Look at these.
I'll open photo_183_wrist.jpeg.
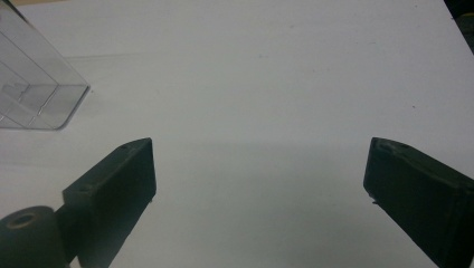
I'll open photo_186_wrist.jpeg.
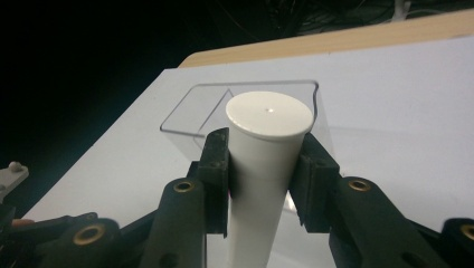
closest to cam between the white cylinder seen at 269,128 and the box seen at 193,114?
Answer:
the white cylinder
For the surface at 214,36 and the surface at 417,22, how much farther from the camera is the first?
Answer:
99.2 cm
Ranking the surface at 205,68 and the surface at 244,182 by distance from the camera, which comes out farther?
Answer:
the surface at 205,68
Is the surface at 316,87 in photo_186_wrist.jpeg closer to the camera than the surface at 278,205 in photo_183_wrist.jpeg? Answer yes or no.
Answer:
no
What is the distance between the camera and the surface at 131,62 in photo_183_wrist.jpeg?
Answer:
26.6 cm
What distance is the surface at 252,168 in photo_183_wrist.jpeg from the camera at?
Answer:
17.0 cm
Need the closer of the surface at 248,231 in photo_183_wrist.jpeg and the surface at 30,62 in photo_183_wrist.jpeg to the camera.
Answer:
the surface at 248,231 in photo_183_wrist.jpeg
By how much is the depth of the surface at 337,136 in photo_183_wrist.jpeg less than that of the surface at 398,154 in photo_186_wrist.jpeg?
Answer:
4.2 cm
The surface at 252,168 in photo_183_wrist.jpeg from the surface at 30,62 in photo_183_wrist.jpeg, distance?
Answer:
22.1 cm
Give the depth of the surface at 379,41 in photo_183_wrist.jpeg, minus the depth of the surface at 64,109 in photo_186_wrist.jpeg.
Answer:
-32.4 cm
